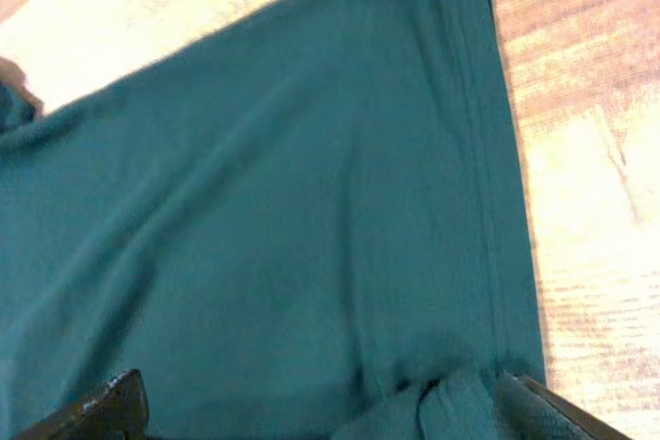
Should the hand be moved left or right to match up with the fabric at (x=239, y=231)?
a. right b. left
b. left
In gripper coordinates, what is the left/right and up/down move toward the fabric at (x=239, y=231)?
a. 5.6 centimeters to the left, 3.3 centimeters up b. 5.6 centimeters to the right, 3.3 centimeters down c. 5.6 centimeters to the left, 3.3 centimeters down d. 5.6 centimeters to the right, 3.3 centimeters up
c. 5.6 centimeters to the left, 3.3 centimeters down
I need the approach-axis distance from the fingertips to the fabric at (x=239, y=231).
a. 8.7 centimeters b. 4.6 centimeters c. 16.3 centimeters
c. 16.3 centimeters
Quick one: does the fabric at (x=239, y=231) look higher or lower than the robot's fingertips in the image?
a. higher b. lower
a. higher
